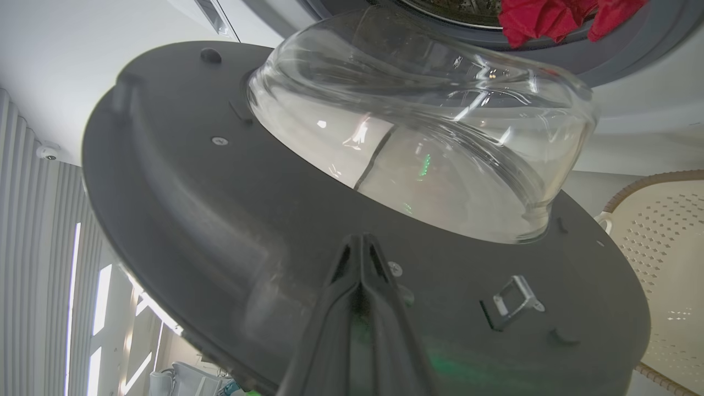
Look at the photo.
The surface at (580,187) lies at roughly 23 inches from the camera.
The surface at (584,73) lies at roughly 11 inches from the camera.
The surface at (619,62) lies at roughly 10 inches from the camera.
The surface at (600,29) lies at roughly 10 inches from the camera.
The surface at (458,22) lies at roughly 14 inches from the camera.
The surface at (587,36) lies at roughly 11 inches from the camera.
